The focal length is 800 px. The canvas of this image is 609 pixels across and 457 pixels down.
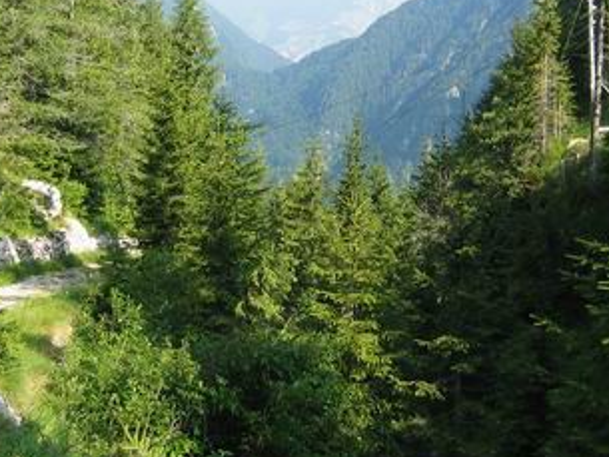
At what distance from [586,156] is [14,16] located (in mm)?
24610

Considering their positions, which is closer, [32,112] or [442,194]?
[32,112]

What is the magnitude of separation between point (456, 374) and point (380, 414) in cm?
448

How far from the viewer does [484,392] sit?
27.1 metres

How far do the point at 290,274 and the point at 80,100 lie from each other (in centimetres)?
1531

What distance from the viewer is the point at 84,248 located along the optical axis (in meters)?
36.5

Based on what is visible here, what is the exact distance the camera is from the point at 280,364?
18.7m

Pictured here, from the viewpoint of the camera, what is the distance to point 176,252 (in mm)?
24010

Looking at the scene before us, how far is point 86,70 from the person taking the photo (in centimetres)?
3655

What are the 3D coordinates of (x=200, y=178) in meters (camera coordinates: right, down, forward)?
(-3.55, -1.69, 26.86)

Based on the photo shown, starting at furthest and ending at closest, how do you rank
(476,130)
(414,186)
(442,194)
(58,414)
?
(414,186)
(442,194)
(476,130)
(58,414)

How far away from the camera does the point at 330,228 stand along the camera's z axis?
25455mm

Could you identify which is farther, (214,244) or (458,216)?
(458,216)

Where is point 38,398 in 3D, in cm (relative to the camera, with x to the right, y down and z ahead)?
(-576, 369, 1683)

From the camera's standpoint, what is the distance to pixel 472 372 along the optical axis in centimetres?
2585

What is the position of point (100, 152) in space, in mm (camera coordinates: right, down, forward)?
(-10291, -3829, 39456)

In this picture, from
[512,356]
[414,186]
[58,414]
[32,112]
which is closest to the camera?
[58,414]

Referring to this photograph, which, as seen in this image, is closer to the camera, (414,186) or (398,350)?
(398,350)

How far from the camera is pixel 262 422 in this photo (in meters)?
17.8

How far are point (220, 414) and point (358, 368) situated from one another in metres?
5.71

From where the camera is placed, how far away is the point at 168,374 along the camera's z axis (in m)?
16.2

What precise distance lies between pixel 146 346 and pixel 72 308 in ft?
27.6

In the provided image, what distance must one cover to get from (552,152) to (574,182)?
9483 mm
